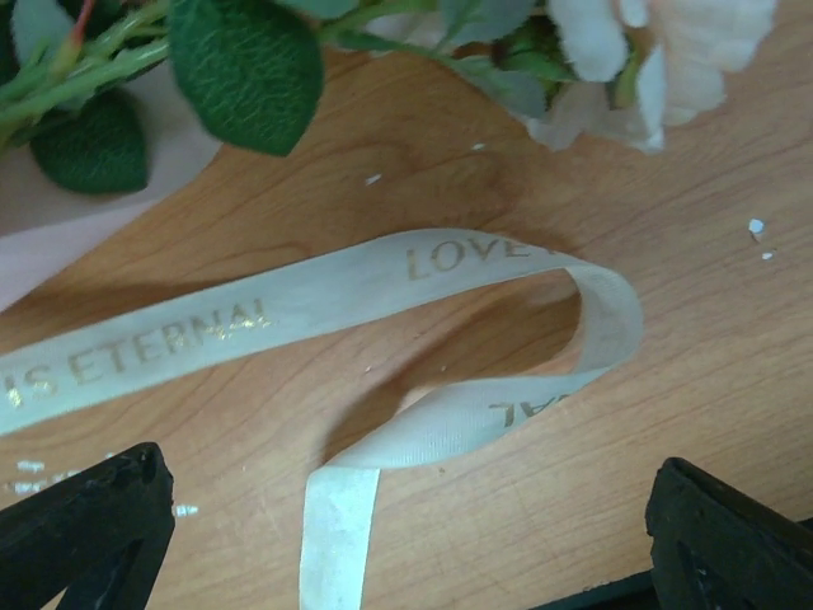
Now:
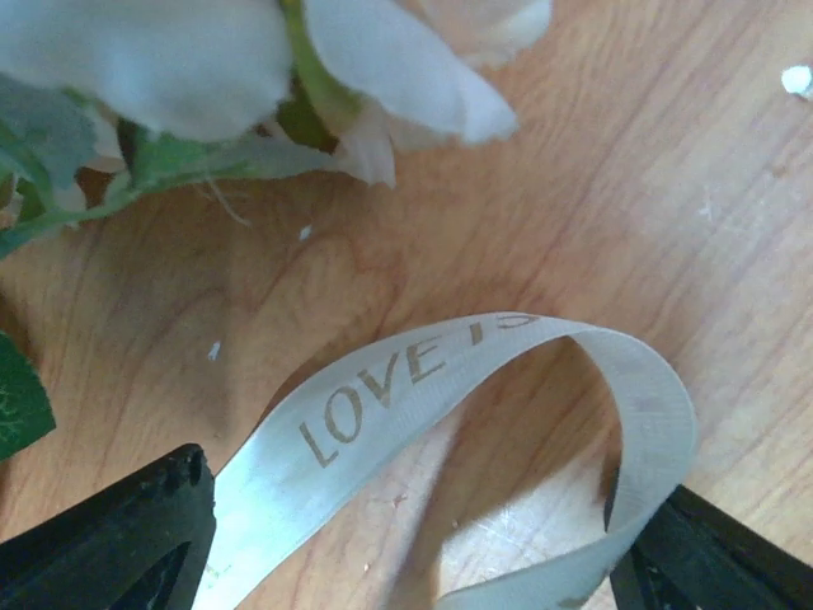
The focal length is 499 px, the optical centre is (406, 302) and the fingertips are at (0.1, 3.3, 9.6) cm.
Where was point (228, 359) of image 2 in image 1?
[378, 188]
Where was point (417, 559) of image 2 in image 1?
[405, 379]
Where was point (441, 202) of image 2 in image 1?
[560, 177]
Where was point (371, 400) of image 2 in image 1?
[473, 254]
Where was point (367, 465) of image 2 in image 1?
[443, 290]
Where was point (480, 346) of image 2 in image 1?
[552, 256]
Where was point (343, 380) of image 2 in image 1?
[455, 238]
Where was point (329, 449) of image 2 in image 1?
[423, 270]
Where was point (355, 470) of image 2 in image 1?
[432, 290]
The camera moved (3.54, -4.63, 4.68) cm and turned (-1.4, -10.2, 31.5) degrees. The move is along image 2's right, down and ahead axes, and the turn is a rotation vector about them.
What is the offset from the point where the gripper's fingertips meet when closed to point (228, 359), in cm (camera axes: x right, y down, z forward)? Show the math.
Same point in image 1: (378, 188)
Lens distortion: small
Corrected for the turn = (378, 188) rotated by (1.4, 10.2, -31.5) degrees = (404, 184)
Parallax in x = 404 - 228 = 176 px
Pixels from centre = 404 - 406 = -2 px
Depth = (focal length * move right - pixels from centre * move ahead) / parallax = (499 * 3.54 - (-2) * 4.68) / 176 = (1766.46 - (-9.36)) / 176 = 1775.82 / 176 = 10.1 cm
Right of the camera = (x - centre x) * depth / focal length = (228 - 406) * 10.1 / 499 = -3.6 cm
Down from the camera = (y - centre y) * depth / focal length = (359 - 302) * 10.1 / 499 = 1.2 cm
Offset = (right, down, depth) - fingertips = (-3.6, 1.2, 10.1) - (0.1, 3.3, 9.6) = (-3.7, -2.1, 0.5) cm
Between the fingers? maybe
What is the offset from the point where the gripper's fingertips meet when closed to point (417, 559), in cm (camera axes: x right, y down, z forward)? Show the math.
Same point in image 1: (405, 379)
Lens distortion: small
Corrected for the turn = (405, 379) rotated by (1.4, 10.2, -31.5) degrees = (528, 334)
Parallax in y = 334 - 559 = -225 px
Pixels from centre = 334 - 302 = 32 px
Depth = (focal length * move down - pixels from centre * move ahead) / parallax = (499 * (-4.63) - 32 * 4.68) / (-225) = (-2310.37 - 149.76) / (-225) = -2460.13 / (-225) = 10.9 cm
Right of the camera = (x - centre x) * depth / focal length = (417 - 406) * 10.9 / 499 = 0.2 cm
Down from the camera = (y - centre y) * depth / focal length = (559 - 302) * 10.9 / 499 = 5.6 cm
Offset = (right, down, depth) - fingertips = (0.2, 5.6, 10.9) - (0.1, 3.3, 9.6) = (0.1, 2.3, 1.3) cm
Between the fingers? no
